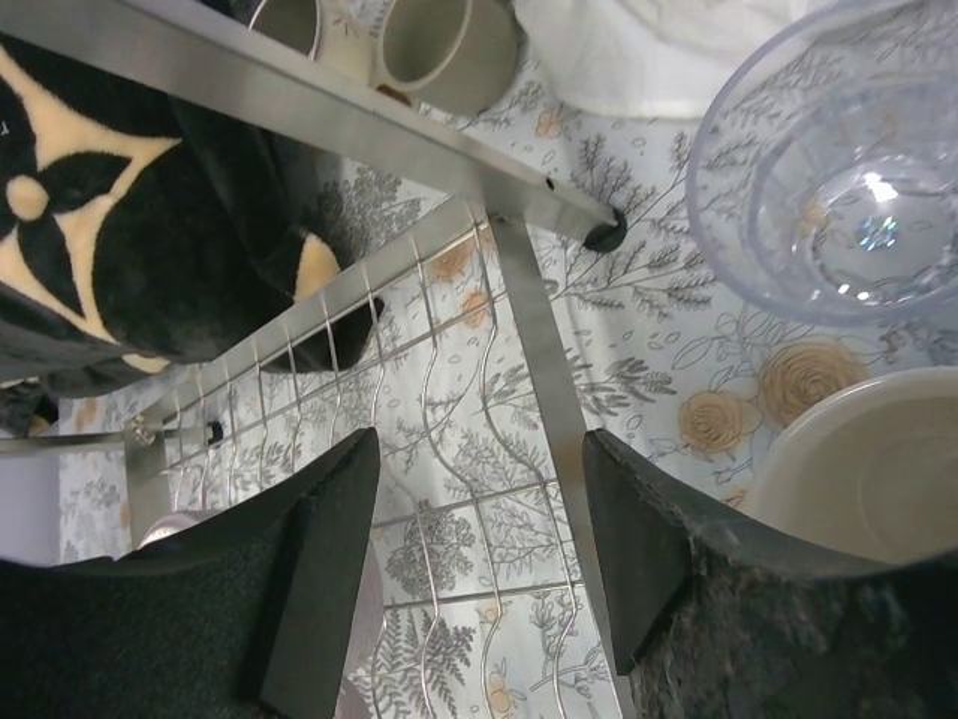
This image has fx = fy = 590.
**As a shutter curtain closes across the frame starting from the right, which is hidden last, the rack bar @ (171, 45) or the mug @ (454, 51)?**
the rack bar

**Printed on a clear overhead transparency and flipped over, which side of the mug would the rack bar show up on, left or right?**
right

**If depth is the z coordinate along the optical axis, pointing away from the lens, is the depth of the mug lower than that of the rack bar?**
no

